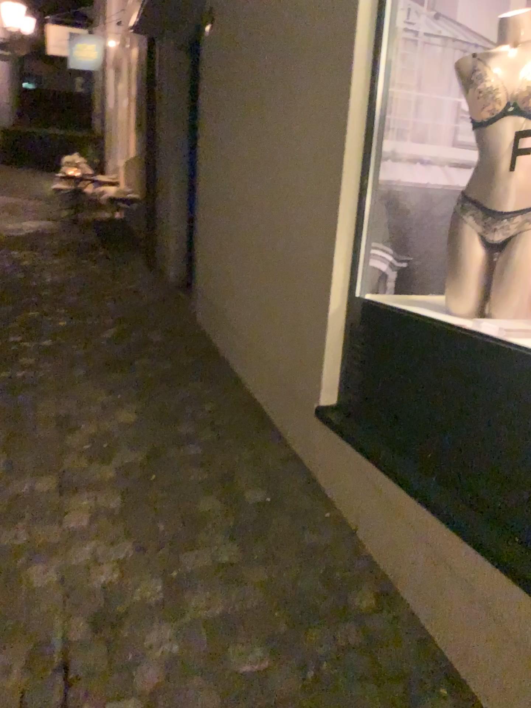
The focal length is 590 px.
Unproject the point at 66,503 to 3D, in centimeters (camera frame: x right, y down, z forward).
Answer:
(-74, 59, 221)

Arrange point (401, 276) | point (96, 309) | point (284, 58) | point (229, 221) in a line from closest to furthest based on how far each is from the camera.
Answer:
1. point (401, 276)
2. point (284, 58)
3. point (229, 221)
4. point (96, 309)

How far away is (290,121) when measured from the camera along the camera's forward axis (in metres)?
2.62

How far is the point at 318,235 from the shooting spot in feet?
7.76

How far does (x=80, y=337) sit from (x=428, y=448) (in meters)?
2.83

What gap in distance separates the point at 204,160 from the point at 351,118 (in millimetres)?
2138

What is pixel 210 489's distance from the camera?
2.36 m

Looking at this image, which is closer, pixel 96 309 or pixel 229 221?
pixel 229 221

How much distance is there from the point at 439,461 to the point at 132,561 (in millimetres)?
1025

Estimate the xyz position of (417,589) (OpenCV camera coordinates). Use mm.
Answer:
(449, 712, 1729)

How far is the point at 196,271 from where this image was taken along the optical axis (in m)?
4.51

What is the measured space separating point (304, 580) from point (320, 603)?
0.10 m

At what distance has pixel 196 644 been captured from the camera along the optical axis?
5.29 feet

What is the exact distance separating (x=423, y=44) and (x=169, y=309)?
9.86 feet

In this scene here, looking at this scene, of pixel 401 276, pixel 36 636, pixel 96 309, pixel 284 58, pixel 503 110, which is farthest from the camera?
pixel 96 309

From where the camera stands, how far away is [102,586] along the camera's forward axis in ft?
5.89

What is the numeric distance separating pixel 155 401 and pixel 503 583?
82.9 inches

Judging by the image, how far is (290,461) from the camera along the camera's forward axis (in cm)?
261

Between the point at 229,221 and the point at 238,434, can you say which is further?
the point at 229,221

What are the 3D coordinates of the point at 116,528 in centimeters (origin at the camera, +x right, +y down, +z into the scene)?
(-52, 64, 208)

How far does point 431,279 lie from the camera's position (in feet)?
8.12

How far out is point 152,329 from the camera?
4.27m

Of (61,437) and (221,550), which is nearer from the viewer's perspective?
(221,550)
